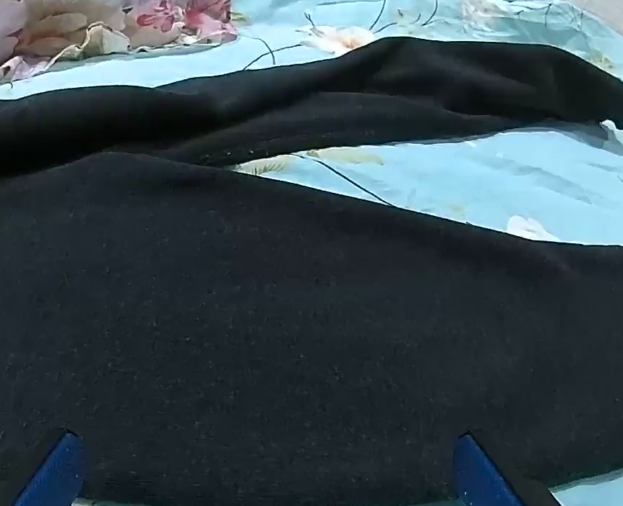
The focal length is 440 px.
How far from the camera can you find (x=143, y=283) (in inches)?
6.27

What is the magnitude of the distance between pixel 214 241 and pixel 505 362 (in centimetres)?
12.6

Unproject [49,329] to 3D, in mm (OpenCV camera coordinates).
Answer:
(-94, 26, 138)

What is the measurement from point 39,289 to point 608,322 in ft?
0.82

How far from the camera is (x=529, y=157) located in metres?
0.29

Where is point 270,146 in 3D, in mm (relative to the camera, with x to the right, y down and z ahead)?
(-22, -60, 244)

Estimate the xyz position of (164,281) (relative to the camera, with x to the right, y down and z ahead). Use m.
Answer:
(-0.056, 0.010, 0.161)

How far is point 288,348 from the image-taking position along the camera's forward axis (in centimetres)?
15.0

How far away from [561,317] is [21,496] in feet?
0.67

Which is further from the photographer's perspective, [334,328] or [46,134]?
[46,134]

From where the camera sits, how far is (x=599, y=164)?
29.7 cm

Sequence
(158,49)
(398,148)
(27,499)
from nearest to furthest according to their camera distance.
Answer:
(27,499) → (398,148) → (158,49)

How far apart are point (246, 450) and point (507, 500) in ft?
0.26

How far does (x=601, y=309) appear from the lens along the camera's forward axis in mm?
180

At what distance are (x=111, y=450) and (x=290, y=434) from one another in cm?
5.6

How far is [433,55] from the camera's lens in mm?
306

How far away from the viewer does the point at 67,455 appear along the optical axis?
0.291 feet

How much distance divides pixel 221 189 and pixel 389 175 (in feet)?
0.32

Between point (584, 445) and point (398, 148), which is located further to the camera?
point (398, 148)

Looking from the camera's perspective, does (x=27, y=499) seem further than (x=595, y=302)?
No

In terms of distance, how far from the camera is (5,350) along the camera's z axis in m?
0.13

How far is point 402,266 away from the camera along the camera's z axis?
0.603 ft

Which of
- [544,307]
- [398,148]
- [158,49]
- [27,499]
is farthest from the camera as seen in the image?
[158,49]
